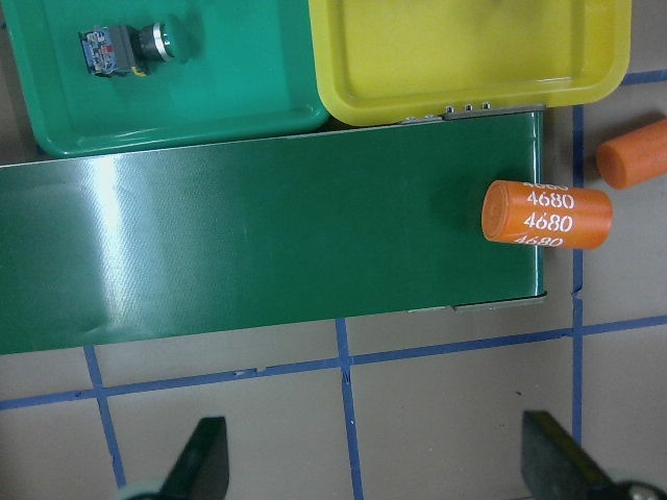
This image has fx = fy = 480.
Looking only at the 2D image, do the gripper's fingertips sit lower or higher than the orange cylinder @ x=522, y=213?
Lower.

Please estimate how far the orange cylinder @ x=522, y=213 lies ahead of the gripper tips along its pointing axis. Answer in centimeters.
19.3 centimeters.

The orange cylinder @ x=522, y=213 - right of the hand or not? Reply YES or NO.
YES.

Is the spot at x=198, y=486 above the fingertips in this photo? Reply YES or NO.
NO.

